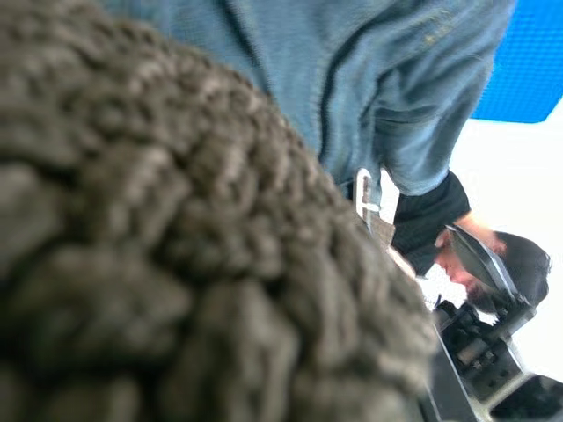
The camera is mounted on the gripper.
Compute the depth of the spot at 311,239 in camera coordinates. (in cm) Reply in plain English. 6.8 cm from the camera.
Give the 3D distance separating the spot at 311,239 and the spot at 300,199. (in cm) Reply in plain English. About 1.0 cm, straight-line.
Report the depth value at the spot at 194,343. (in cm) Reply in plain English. Close to 5.2 cm.
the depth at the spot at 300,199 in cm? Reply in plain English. Estimated at 7.4 cm.
